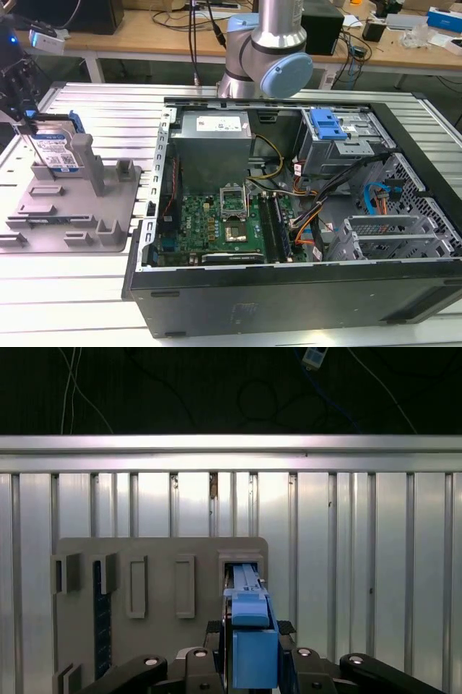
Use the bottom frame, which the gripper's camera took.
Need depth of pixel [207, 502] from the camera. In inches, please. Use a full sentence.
Measured from the camera, pixel [207, 502] is 11.3in away.
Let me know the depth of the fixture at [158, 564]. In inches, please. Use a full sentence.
Along the camera's viewing axis, the fixture at [158, 564] is 11.0in out.
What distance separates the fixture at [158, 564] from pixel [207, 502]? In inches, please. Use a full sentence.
From the fixture at [158, 564] to pixel [207, 502] it is 3.0in.
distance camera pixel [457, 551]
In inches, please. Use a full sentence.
From the viewpoint of this photo, pixel [457, 551] is 11.4in away.
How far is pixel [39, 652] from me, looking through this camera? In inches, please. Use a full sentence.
Relative to the camera, pixel [39, 652] sits at a depth of 11.3in.
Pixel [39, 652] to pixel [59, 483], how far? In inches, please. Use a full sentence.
The Euclidean distance from pixel [39, 652] to pixel [59, 483] measures 6.8in.
